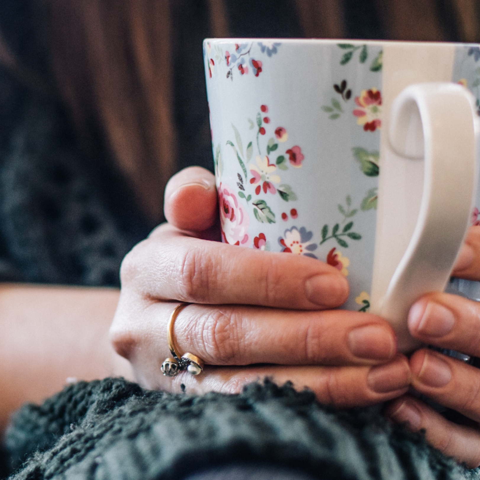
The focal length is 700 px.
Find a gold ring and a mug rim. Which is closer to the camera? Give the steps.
Gold ring: pixel (176, 357), depth ≈ 21.5 cm
Mug rim: pixel (362, 42), depth ≈ 17.1 cm
Depths: 17.1 < 21.5
Answer: mug rim
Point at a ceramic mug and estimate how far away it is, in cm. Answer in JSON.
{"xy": [365, 156], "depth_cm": 17.6}
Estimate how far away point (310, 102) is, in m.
0.18
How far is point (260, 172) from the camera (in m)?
0.19
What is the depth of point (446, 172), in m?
0.16
